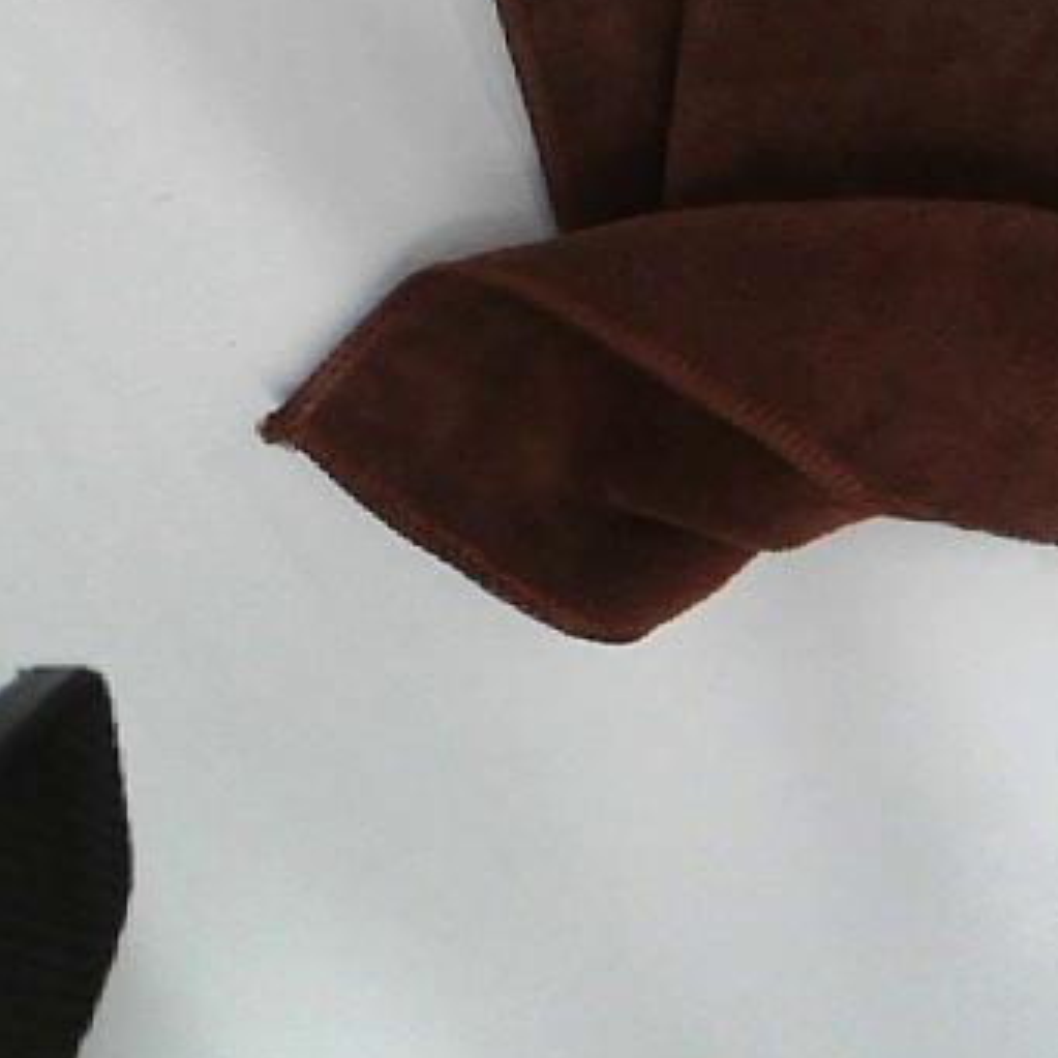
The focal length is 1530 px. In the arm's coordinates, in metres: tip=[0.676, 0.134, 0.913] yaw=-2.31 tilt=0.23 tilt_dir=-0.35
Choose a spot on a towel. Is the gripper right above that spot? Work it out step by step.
Towel: at (662, 454)
Where the gripper would land: (686, 404)
Gap right in the picture ≈ -0.005 m
Gap up in the picture ≈ -0.011 m
Picture right, in the arm's axes = (cos(yaw), sin(yaw)) = (cos(-2.31), sin(-2.31)) = (-0.674, -0.739)
Picture up, in the arm's axes = (-sin(yaw), cos(yaw)) = (0.739, -0.674)
Move = gap right · picture right + gap up · picture up = -0.005 · (-0.674, -0.739) + (-0.011) · (0.739, -0.674) = (-0.005, 0.011) m
Target = tip + move = (0.676, 0.134) + (-0.005, 0.011) = (0.671, 0.145) m
Length of the move = √((-0.005)² + 0.011²) = 0.012 m
Lined up (within 0.02 m)? 0.012 < 0.02, so yes
